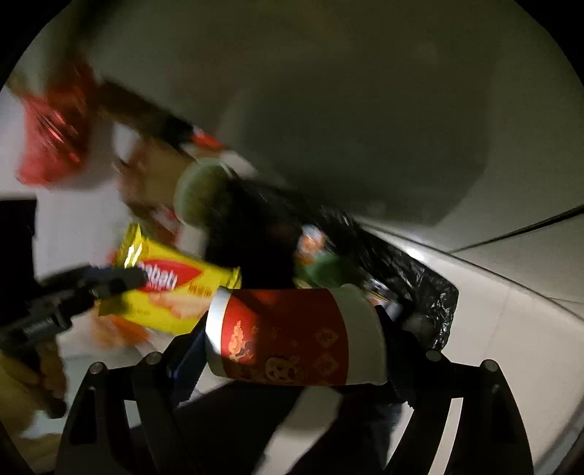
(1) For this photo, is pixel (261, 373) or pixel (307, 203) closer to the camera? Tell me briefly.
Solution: Closer: pixel (261, 373)
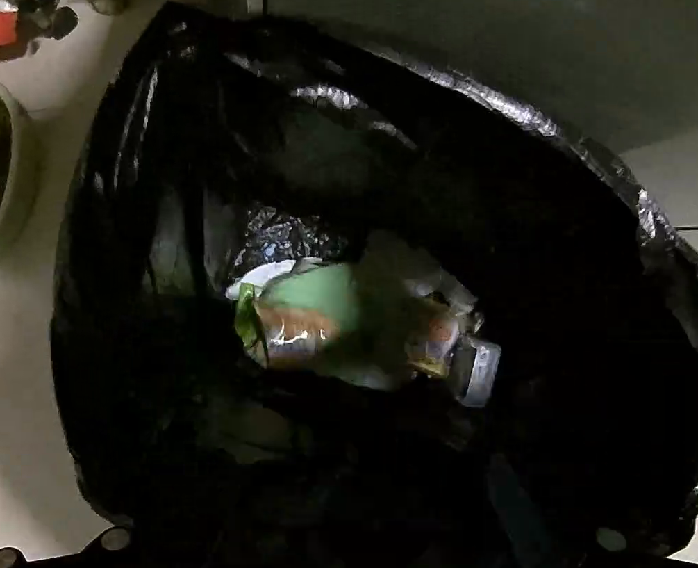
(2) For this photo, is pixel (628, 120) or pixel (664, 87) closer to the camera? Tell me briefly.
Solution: Closer: pixel (664, 87)
